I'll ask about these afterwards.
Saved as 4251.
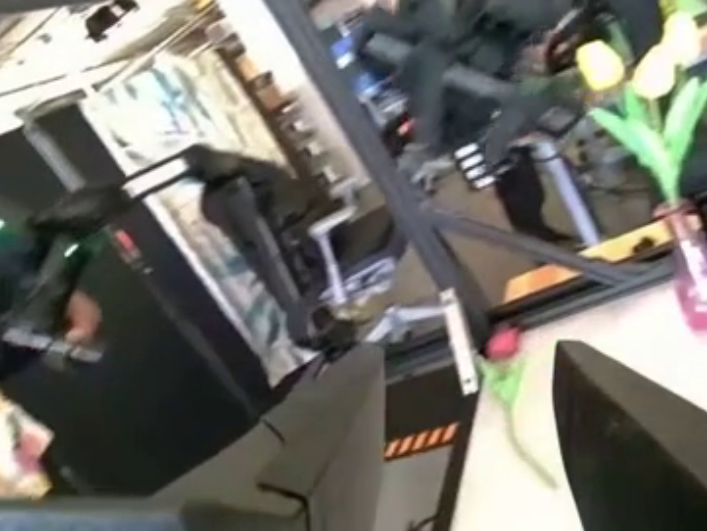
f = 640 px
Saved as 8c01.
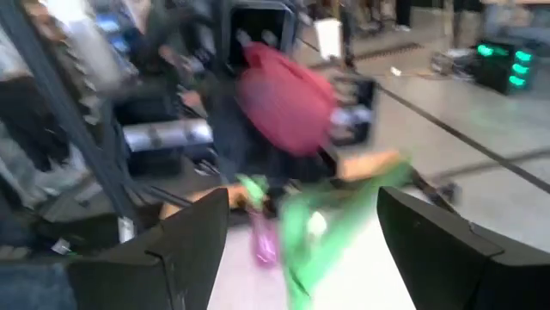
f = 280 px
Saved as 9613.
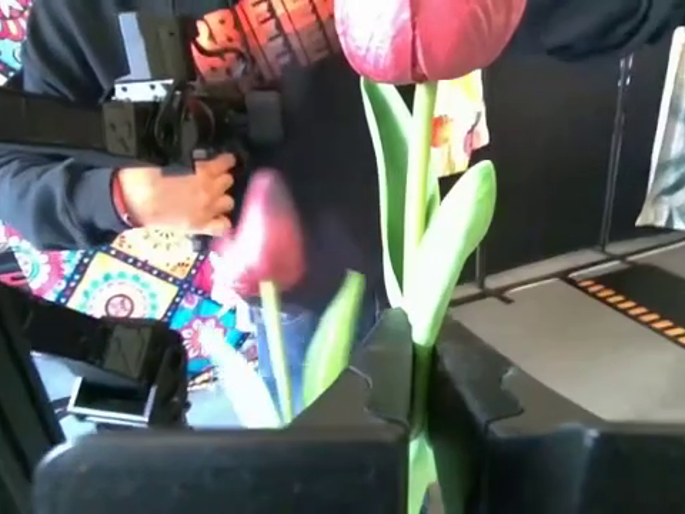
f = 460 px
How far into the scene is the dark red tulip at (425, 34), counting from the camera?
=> Approximately 0.09 m.
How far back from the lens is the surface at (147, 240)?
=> Looks like 1.58 m.
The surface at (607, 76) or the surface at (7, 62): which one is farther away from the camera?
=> Farther: the surface at (607, 76)
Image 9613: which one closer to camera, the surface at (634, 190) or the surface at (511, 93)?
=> the surface at (511, 93)
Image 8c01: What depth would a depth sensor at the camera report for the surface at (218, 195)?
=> That's 0.09 m.
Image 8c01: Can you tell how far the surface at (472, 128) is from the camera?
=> 2.47 m or so.
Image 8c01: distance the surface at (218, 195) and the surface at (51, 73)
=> My estimate is 0.59 m.
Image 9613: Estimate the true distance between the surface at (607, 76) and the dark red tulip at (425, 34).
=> I'd say 2.76 m.
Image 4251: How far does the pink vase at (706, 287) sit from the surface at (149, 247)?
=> Around 2.73 m, point to point.
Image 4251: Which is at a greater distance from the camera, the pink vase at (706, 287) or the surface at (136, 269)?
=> The more distant is the surface at (136, 269).
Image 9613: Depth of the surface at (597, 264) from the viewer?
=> Depth: 2.56 m.
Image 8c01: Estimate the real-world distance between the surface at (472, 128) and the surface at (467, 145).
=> It comes to 0.32 m.
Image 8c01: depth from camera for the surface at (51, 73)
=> Looks like 0.51 m.
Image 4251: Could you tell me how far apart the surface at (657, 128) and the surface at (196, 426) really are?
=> It comes to 2.60 m.
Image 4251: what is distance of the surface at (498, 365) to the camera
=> It's about 0.89 m away.
